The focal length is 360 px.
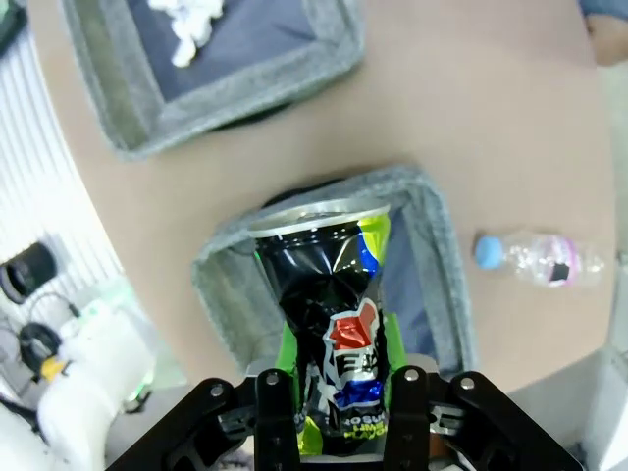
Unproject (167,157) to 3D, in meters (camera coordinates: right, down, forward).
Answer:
(-0.145, -0.087, 0.334)

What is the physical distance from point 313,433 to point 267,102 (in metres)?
0.215

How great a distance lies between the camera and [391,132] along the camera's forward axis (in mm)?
320

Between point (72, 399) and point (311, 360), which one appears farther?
point (72, 399)

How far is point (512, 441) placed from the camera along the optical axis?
0.072 m

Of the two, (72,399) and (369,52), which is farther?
(72,399)

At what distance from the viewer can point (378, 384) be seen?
4.52 inches

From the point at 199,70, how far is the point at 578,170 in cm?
41.3

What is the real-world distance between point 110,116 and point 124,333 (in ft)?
1.325

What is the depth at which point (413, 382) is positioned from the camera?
0.098 m

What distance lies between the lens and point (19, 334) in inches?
24.13

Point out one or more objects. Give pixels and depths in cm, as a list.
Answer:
- bottle (539, 257): 31.5 cm
- crushed dark printed can (333, 314): 11.4 cm

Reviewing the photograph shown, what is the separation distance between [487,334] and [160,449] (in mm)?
415

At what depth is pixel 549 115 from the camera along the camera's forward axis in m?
0.302

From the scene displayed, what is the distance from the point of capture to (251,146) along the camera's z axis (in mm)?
328

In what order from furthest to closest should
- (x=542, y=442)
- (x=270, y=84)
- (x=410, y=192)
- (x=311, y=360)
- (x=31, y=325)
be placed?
(x=31, y=325), (x=410, y=192), (x=270, y=84), (x=311, y=360), (x=542, y=442)

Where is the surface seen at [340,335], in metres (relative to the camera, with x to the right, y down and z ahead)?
(0.009, 0.029, 0.114)

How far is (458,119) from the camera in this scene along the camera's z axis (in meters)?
0.312
